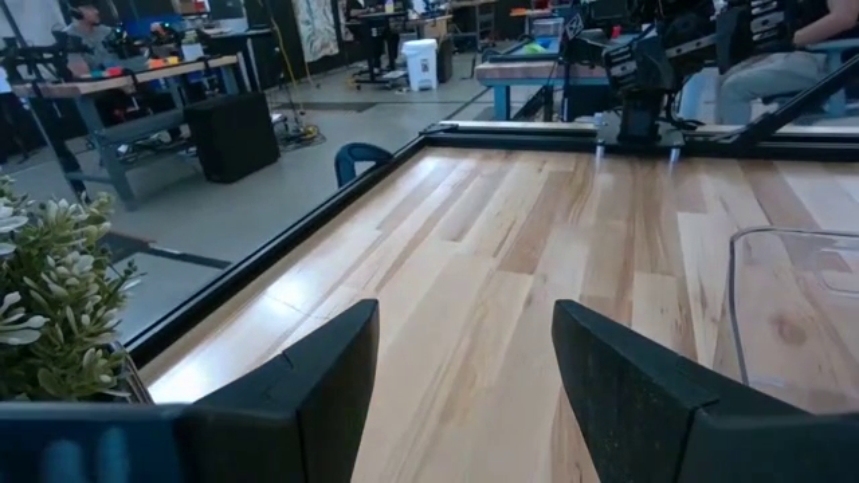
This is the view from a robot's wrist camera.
* **forward reach from the fingertips to the plant:** 3.3 centimetres
* **the plant lateral offset from jaws:** left 13.3 centimetres
